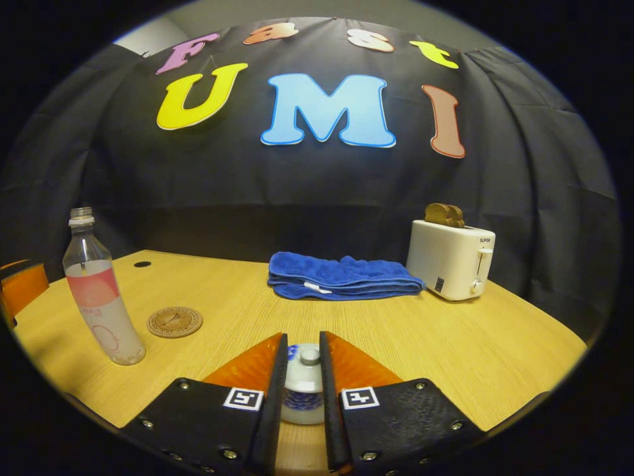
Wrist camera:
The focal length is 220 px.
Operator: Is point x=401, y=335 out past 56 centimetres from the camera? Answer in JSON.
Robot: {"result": false}
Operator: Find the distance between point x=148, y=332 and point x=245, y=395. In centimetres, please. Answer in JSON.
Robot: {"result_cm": 26.3}
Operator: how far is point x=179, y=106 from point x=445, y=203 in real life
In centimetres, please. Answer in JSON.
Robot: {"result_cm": 92.8}
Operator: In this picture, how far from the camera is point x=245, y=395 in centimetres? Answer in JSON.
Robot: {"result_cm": 5.8}
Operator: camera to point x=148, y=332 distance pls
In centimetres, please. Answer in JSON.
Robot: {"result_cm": 19.9}
